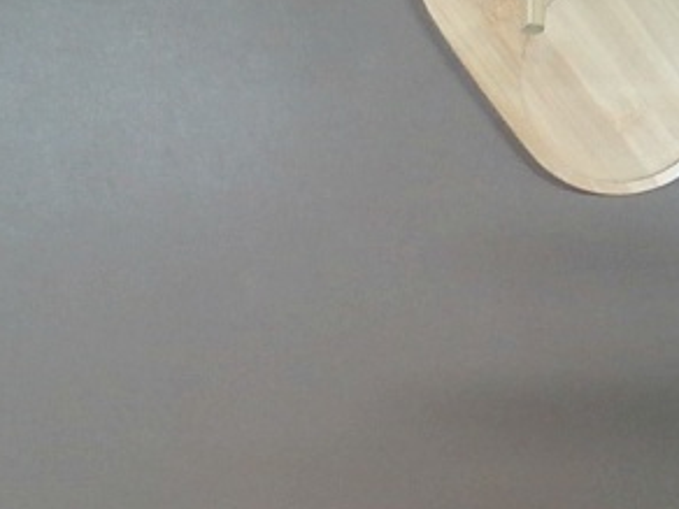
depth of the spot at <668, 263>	0.552 metres
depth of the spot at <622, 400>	0.561 metres
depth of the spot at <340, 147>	0.553 metres
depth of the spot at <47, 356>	0.571 metres
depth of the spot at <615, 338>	0.557 metres
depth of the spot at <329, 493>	0.573 metres
